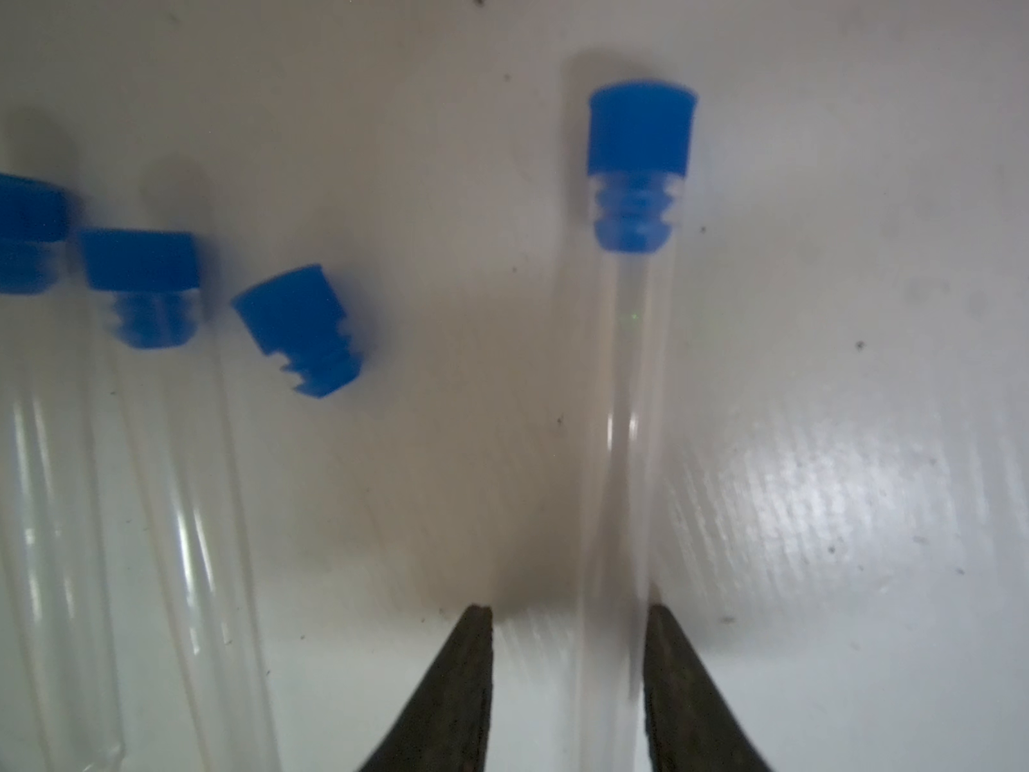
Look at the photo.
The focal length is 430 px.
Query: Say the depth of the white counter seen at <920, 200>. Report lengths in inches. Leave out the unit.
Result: 2.7
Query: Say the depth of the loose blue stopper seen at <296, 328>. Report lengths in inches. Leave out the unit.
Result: 3.0
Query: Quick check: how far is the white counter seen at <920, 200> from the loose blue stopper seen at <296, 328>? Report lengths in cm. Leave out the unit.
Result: 10.7
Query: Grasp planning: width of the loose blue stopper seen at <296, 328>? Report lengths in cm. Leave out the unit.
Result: 1.6
